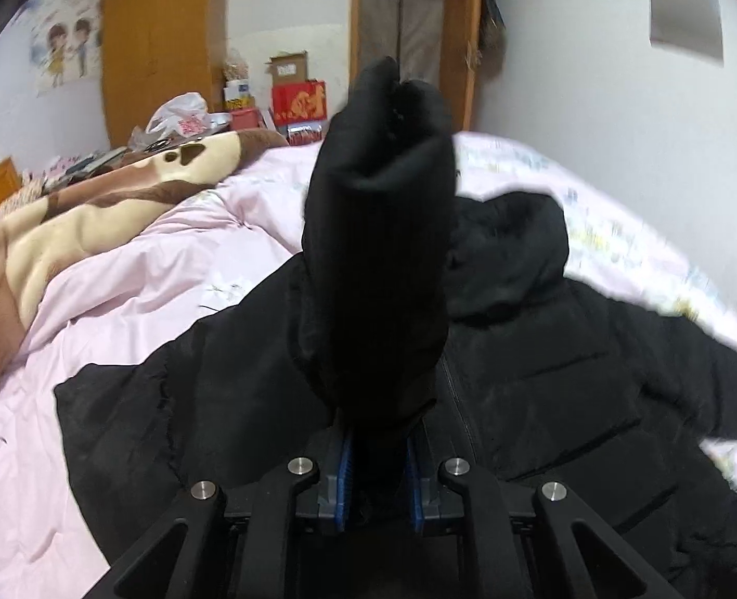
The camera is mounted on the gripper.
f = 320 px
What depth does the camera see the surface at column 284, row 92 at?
196.9 centimetres, roughly.
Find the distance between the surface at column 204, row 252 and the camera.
The camera is 42.6 centimetres from the surface at column 204, row 252.
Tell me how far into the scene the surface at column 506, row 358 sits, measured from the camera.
Looks like 25.3 centimetres.
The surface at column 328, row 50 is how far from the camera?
That's 194.3 centimetres.
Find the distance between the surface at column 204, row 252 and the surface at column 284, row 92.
Around 216.7 centimetres, point to point.
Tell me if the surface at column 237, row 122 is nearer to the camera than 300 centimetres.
Yes
